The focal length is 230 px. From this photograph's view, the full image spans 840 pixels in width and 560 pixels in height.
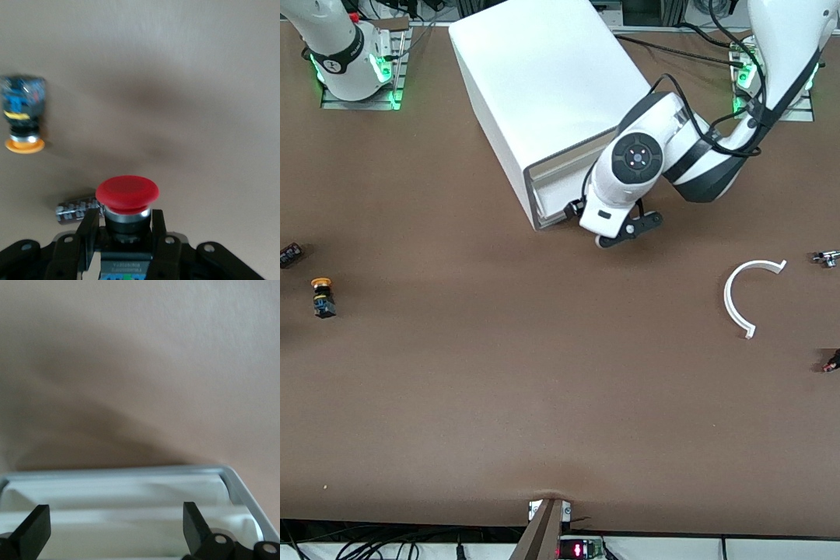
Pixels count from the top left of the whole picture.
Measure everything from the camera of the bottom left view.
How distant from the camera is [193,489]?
0.253m

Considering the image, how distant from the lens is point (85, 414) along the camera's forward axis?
249 mm

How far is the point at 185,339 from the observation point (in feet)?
0.712

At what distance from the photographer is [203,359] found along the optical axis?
22.5cm

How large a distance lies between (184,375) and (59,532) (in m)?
0.188

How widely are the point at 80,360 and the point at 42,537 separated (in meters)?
0.160

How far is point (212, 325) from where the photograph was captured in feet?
0.696

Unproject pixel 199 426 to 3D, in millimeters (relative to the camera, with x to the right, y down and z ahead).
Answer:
(66, 7, 255)

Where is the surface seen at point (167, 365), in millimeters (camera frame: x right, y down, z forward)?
(27, -55, 227)

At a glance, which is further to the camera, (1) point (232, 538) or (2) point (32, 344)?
(2) point (32, 344)

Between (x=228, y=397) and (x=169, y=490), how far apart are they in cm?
12.0

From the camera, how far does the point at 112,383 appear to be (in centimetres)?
23.5

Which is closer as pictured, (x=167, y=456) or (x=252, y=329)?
(x=252, y=329)

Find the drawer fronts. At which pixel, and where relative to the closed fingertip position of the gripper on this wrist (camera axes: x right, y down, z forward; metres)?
(113, 515), offset (-0.007, 0.019, 0.030)

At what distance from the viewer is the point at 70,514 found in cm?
19.5

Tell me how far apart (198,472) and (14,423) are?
21.8 centimetres

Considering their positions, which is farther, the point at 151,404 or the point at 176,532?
the point at 151,404

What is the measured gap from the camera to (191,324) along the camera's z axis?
212 mm
